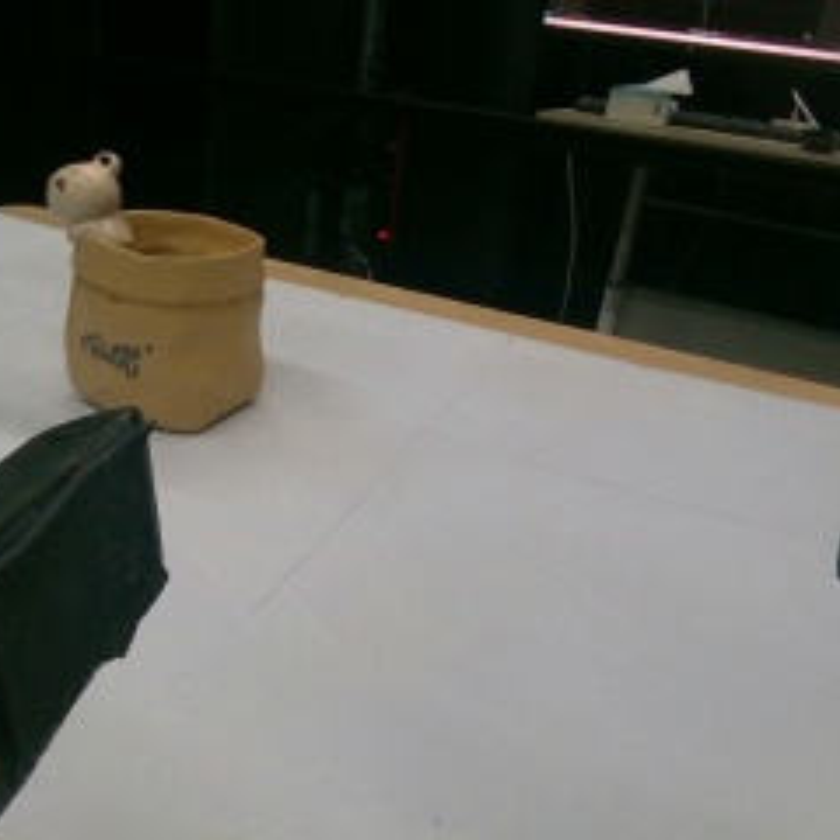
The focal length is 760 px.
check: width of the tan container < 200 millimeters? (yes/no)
yes
